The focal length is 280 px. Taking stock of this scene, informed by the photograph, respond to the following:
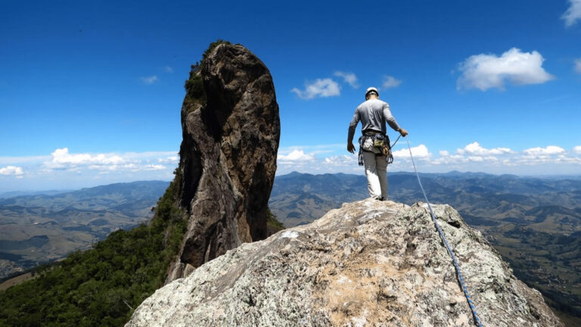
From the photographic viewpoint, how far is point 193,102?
33.5 m

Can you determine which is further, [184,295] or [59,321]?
[59,321]

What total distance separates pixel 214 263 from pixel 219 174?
22.3 meters

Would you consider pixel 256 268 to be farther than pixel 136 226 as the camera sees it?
No

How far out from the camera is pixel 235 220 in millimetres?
30344

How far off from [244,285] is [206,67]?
28.9 metres

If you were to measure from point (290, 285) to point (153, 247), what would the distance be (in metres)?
30.5

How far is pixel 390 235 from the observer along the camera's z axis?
243 inches

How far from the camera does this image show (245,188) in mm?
32844

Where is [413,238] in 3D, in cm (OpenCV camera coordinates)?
(255, 156, 572)

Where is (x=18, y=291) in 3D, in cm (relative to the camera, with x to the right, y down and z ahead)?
(-3238, 1527, 3281)

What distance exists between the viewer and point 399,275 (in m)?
4.96

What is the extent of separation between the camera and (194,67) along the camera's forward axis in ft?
125

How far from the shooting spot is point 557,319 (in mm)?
4668

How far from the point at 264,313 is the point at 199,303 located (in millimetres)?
2255

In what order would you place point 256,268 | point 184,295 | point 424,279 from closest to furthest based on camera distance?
point 424,279 → point 256,268 → point 184,295

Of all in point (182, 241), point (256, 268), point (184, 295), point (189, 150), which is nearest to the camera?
point (256, 268)

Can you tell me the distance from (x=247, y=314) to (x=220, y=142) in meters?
27.8

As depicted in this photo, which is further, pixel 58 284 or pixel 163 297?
pixel 58 284

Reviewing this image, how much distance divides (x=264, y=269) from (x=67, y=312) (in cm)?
3243

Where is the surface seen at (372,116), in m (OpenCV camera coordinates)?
(2.92, -1.68, 9.82)

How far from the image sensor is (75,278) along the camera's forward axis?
100ft

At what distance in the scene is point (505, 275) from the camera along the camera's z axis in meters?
4.77
